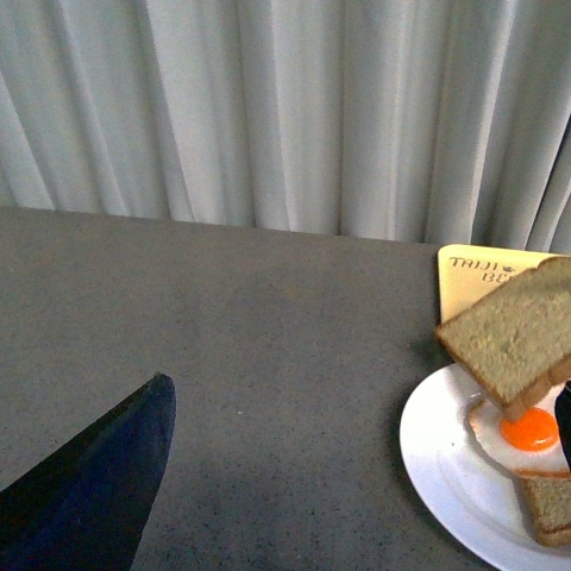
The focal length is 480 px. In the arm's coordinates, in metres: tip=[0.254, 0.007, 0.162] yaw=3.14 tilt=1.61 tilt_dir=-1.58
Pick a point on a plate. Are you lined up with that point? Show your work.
Plate: pixel (475, 500)
Where the gripper would land if lowered vertically: below the image
Error right in the image ≈ 0.112 m
Error up in the image ≈ 0.149 m
Image right, in the arm's axes = (cos(yaw), sin(yaw)) = (cos(3.14), sin(3.14)) = (-1.000, 0.002)
Image up, in the arm's axes = (-sin(yaw), cos(yaw)) = (-0.002, -1.000)
Move = error right × image right + error up × image up = 0.112 × (-1.000, 0.002) + 0.149 × (-0.002, -1.000) = (-0.112, -0.149) m
New position = tip + move = (0.254, 0.007) + (-0.112, -0.149) = (0.142, -0.142) m
Distance to move = √((-0.112)² + (-0.149)²) = 0.186 m
Lined up (within 0.02 m)? 0.186 ≥ 0.02, so no
